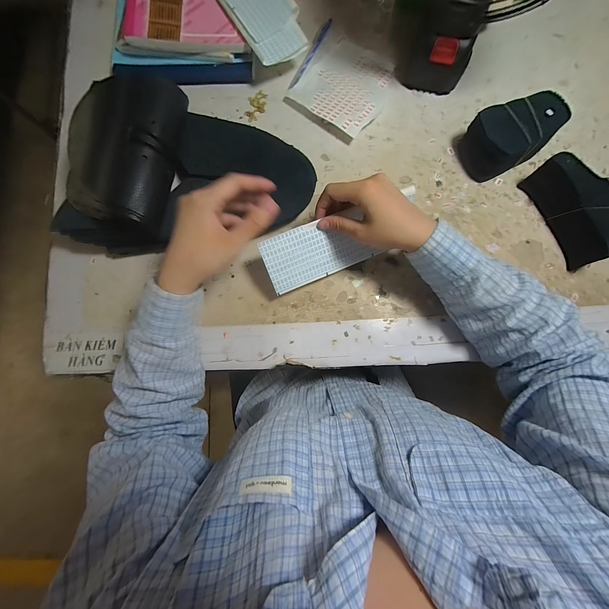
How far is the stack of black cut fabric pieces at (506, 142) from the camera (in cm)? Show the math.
Opposite edges: (458, 161), (566, 103)
Real size parallel to the image plane ≈ 16.3 cm
Apparent size = √((566 - 458)² + (161 - 103)²) = 123 px
Focal length ≈ 260 px
Depth = focal length × real size / apparent size = 260 × 16.3 / 123 = 34.5 cm
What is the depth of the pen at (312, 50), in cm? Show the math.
Opposite edges: (331, 18), (289, 89)
Real size parallel to the image plane ≈ 12.5 cm
Apparent size = √((331 - 289)² + (89 - 18)²) = 82 px
Depth = focal length × real size / apparent size = 260 × 12.5 / 82 = 39.6 cm
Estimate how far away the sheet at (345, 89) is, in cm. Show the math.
Opposite edges: (310, 60), (382, 107)
Real size parallel to the image plane ≈ 12.8 cm
Apparent size = √((382 - 310)² + (107 - 60)²) = 86 px
Depth = focal length × real size / apparent size = 260 × 12.8 / 86 = 38.7 cm
